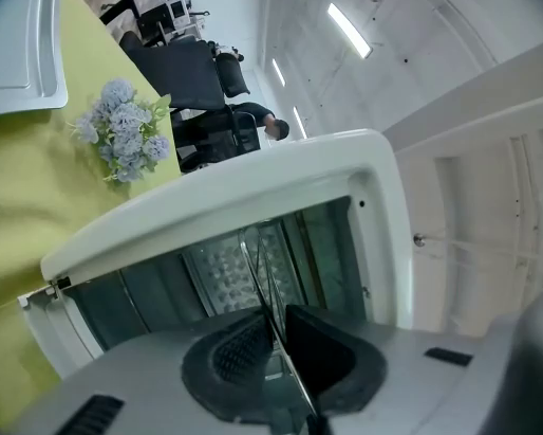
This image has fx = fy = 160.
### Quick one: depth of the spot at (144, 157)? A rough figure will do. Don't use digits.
Twenty-one centimetres.

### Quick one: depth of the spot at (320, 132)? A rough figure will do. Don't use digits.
Four hundred thirty-three centimetres.

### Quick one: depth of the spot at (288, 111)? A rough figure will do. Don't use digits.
Four hundred sixty-three centimetres.

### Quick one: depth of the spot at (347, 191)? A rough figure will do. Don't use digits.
Seven centimetres.

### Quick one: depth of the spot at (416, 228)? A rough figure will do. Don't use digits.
Two hundred forty-two centimetres.

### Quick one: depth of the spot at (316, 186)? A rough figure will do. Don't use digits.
Seven centimetres.

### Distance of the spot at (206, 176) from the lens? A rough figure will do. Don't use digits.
Six centimetres.

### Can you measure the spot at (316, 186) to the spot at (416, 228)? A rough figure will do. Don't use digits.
Three hundred sixty-four centimetres.

